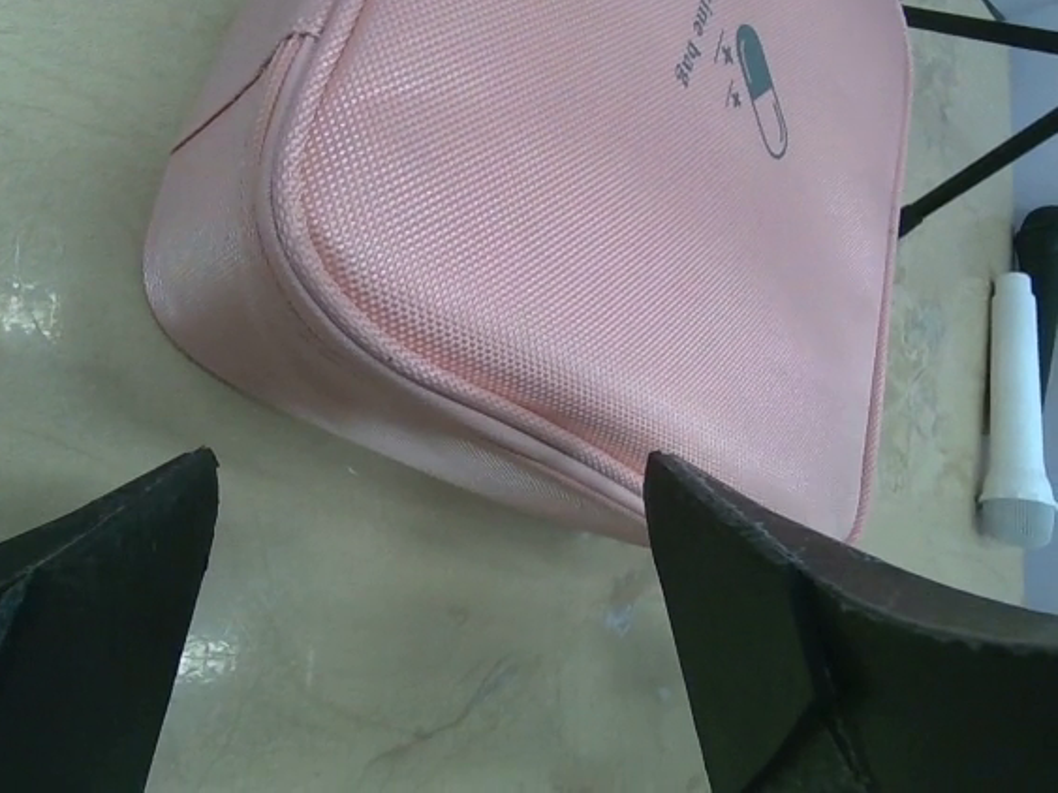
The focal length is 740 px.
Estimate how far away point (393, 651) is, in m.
0.236
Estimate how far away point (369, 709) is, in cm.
22.8
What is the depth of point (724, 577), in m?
0.103
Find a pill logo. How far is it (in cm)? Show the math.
Pixel: (760, 83)
Edge pixels: (741, 25), (781, 154)
Span in the image = sqrt((781 - 741)^2 + (154 - 25)^2) = 135 px
Actual span ≈ 3.9 cm
Depth = focal length * actual span / span in the image = 740 * 3.9 / 135 = 21.4 cm
